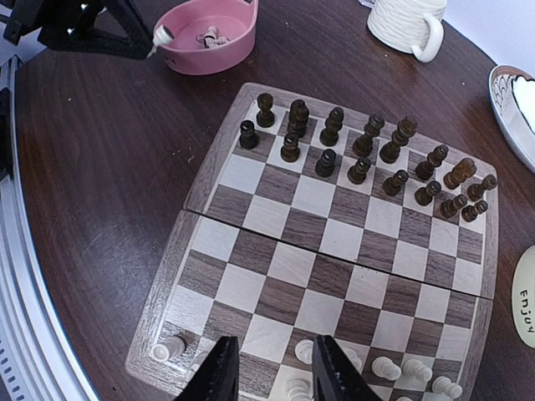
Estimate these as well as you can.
The white pawn at column 383, row 367 is on the left or the right of the end effector?
Options: right | left
right
how far do I still have to push forward to be even with the board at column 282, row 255
Options: 199 millimeters | 112 millimeters
112 millimeters
up or down, tool frame, gripper line to the white pawn at column 383, row 367, how far
Options: up: 91 millimeters | down: 91 millimeters
down: 91 millimeters
